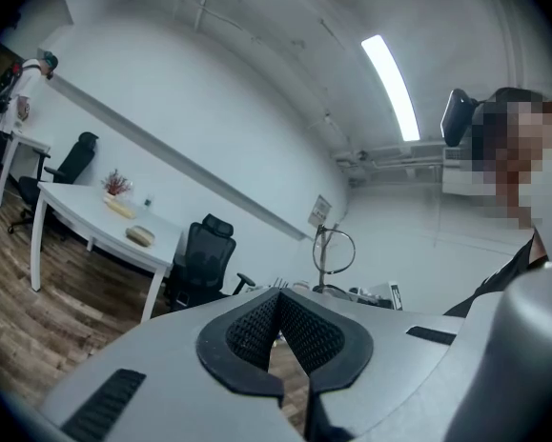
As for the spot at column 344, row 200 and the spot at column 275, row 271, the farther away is the spot at column 344, row 200.
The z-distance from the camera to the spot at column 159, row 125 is 1.07 m.
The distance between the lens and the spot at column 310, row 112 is 1.88 m.
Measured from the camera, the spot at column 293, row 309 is 0.09 m away.
